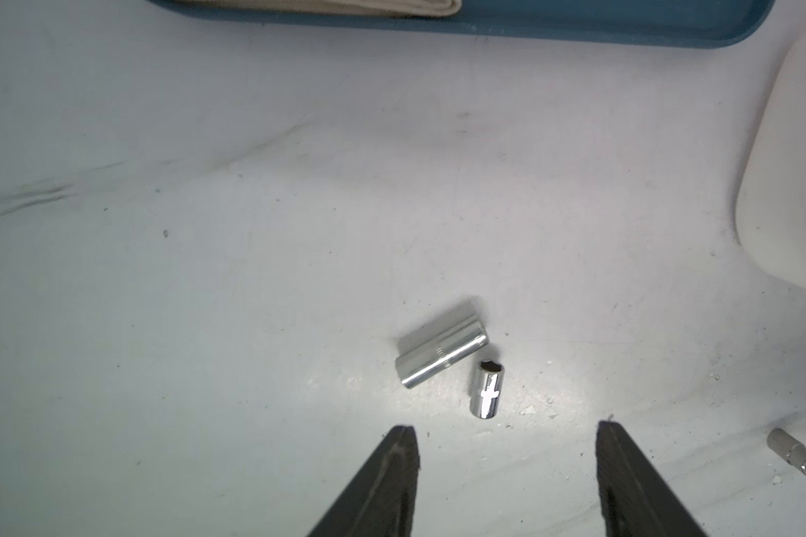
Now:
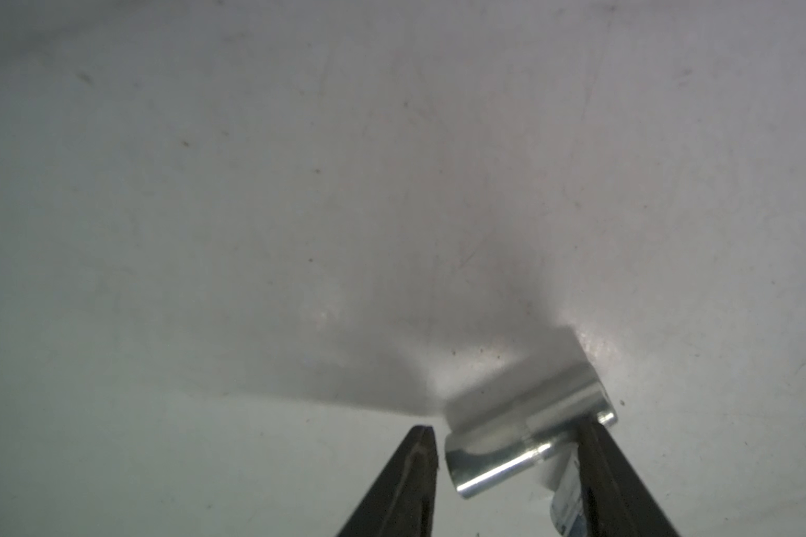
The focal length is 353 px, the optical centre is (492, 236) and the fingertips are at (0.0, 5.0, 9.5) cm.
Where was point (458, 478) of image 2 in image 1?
[403, 376]
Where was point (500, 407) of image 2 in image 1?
[427, 339]
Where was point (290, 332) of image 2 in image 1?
[319, 292]
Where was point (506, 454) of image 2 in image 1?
[430, 362]
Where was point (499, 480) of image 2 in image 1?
[427, 377]
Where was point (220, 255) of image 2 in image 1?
[287, 251]
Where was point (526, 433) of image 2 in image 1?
[440, 351]
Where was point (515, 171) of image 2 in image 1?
[428, 205]
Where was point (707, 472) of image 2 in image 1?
[574, 385]
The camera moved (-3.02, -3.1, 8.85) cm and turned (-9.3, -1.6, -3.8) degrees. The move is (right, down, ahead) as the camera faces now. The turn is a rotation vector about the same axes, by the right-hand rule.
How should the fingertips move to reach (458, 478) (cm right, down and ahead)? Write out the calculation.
In image 1: (403, 376)
Lens distortion: small
Without the rotation = (403, 376) rotated by (9.3, 1.6, 3.8) degrees = (411, 307)
Shift in y = 307 - 478 = -171 px
Pixels from centre = 307 - 236 = 71 px
Depth = (focal length * move down - pixels from centre * move ahead) / shift = (353 * (-3.1) - 71 * 8.85) / (-171) = (-1094.3 - 628.35) / (-171) = -1722.65 / (-171) = 10.1 cm
Right of the camera ~ -1.0 cm
Down from the camera ~ 6.5 cm
From the fingertips = (right, down, depth) - fingertips = (-1.0, 6.5, 10.1) - (0.0, 5.0, 9.5) = (-1.0, 1.5, 0.6) cm
Would closing now pinch that exact spot? maybe
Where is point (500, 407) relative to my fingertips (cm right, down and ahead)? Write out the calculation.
In image 1: (427, 339)
Lens distortion: small
Without the rotation = (427, 339) rotated by (9.3, 1.6, 3.8) degrees = (434, 275)
Shift in y = 275 - 407 = -132 px
Pixels from centre = 275 - 236 = 39 px
Depth = (focal length * move down - pixels from centre * move ahead) / shift = (353 * (-3.1) - 39 * 8.85) / (-132) = (-1094.3 - 345.15) / (-132) = -1439.45 / (-132) = 10.9 cm
Right of the camera ~ 0.3 cm
Down from the camera ~ 4.9 cm
From the fingertips = (right, down, depth) - fingertips = (0.3, 4.9, 10.9) - (0.0, 5.0, 9.5) = (0.3, -0.1, 1.4) cm
Would closing now pinch that exact spot? maybe
